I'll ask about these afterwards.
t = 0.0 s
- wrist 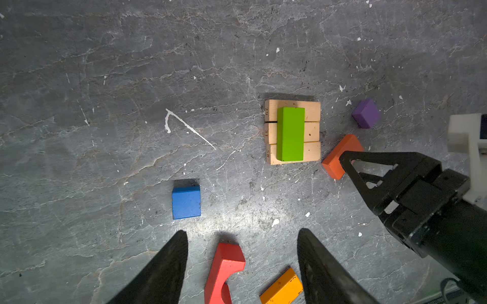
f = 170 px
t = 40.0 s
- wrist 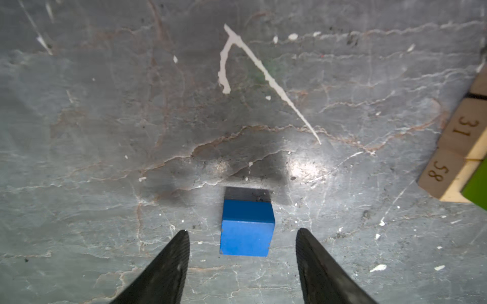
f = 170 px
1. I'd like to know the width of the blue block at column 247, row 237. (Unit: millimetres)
approximately 29 millimeters
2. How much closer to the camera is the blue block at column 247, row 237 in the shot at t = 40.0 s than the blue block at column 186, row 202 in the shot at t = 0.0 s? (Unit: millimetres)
90 millimeters
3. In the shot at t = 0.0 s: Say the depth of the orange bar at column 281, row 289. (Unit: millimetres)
approximately 232 millimeters
